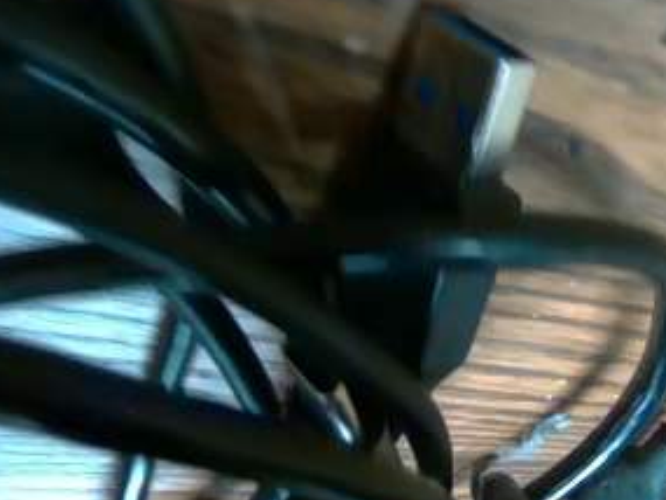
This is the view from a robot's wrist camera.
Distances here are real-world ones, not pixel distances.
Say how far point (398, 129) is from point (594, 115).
Roughly 0.022 metres.
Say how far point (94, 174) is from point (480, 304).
Roughly 0.046 metres.
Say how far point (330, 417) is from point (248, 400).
Roughly 0.010 metres.
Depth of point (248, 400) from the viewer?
Roughly 0.090 metres.
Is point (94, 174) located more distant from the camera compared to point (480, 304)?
No.
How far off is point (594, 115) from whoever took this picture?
Roughly 0.079 metres.
